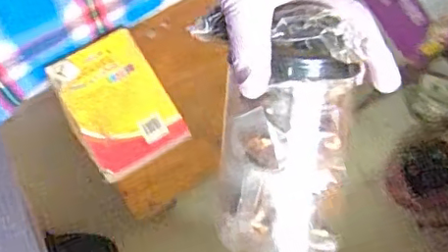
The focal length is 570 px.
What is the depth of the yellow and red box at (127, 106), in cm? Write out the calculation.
Opposite edges: (81, 49), (151, 162)
Actual span: about 19.2 cm
Span in pixels = sqrt((151 - 81)^2 + (162 - 49)^2) = 133 px
Depth = focal length * actual span / span in pixels = 570 * 19.2 / 133 = 82.3 cm
